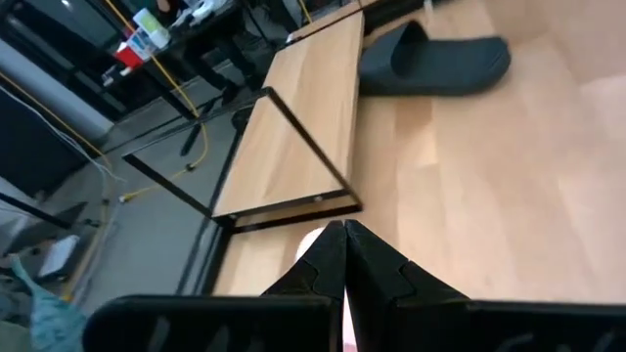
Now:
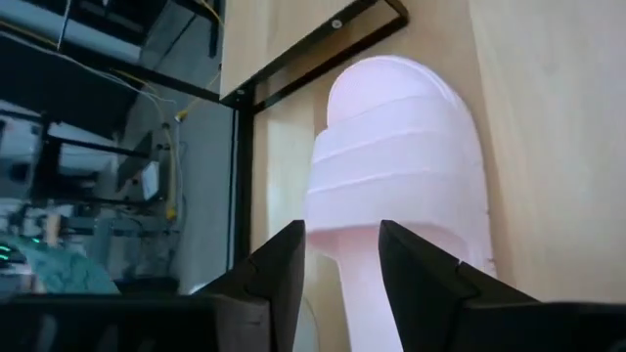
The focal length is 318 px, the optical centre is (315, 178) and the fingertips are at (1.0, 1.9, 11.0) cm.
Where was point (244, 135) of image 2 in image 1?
[220, 248]
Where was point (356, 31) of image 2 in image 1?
[327, 205]
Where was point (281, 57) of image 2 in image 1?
[273, 205]
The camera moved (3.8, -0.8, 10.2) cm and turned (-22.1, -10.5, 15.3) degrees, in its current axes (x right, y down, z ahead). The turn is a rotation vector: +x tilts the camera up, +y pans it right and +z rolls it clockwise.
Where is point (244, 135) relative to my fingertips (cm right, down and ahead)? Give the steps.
Match in image 1: (220, 248)
Lens distortion: small
Corrected for the turn = (220, 248) rotated by (22.1, 10.5, -15.3) degrees = (287, 138)
Parallax in x = 287 - 244 = 43 px
Pixels from centre = 287 - 315 = -28 px
Depth = (focal length · move right - pixels from centre · move ahead) / parallax = (318 · 3.8 - (-28) · 10.2) / 43 = (1208.4 - (-285.6)) / 43 = 1494 / 43 = 34.7 cm
Right of the camera = (x - centre x) · depth / focal length = (244 - 315) · 34.7 / 318 = -7.7 cm
Down from the camera = (y - centre y) · depth / focal length = (135 - 178) · 34.7 / 318 = -4.7 cm
Offset = (right, down, depth) - fingertips = (-7.7, -4.7, 34.7) - (1.0, 1.9, 11.0) = (-8.7, -6.6, 23.7) cm
Between the fingers? no
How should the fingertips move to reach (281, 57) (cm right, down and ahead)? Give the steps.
Match in image 1: (273, 205)
Lens distortion: small
Corrected for the turn = (273, 205) rotated by (22.1, 10.5, -15.3) degrees = (323, 83)
Parallax in x = 323 - 281 = 42 px
Pixels from centre = 323 - 315 = 8 px
Depth = (focal length · move right - pixels from centre · move ahead) / parallax = (318 · 3.8 - 8 · 10.2) / 42 = (1208.4 - 81.6) / 42 = 1126.8 / 42 = 26.8 cm
Right of the camera ≈ -2.9 cm
Down from the camera ≈ -10.4 cm
Offset = (right, down, depth) - fingertips = (-2.9, -10.4, 26.8) - (1.0, 1.9, 11.0) = (-3.9, -12.3, 15.8) cm
Between the fingers? no
